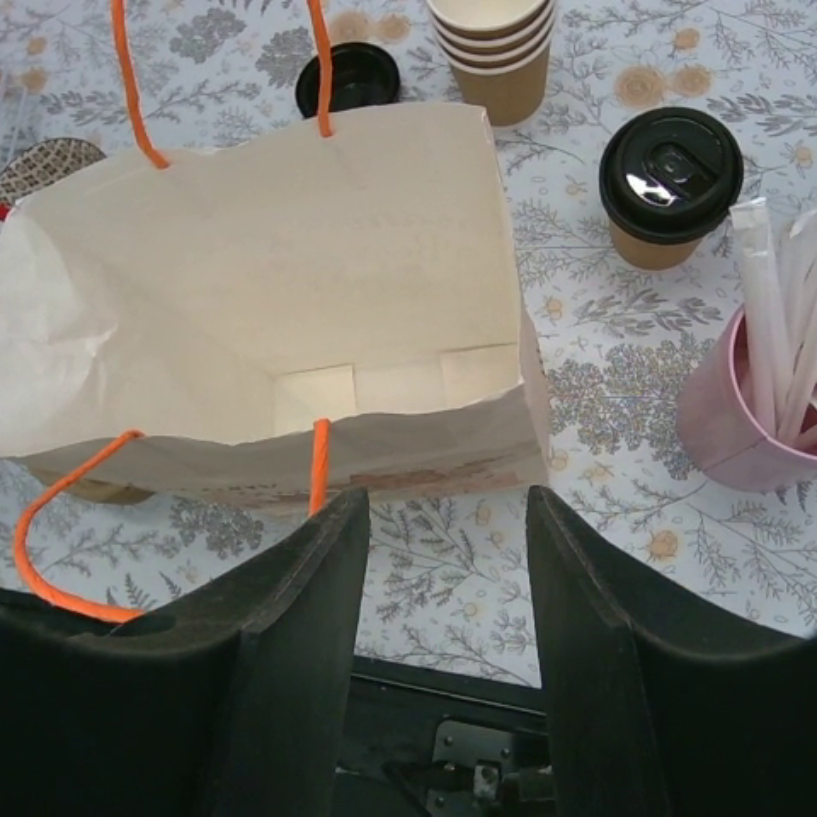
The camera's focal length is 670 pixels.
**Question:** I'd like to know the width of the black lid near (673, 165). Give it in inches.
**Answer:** 3.4in

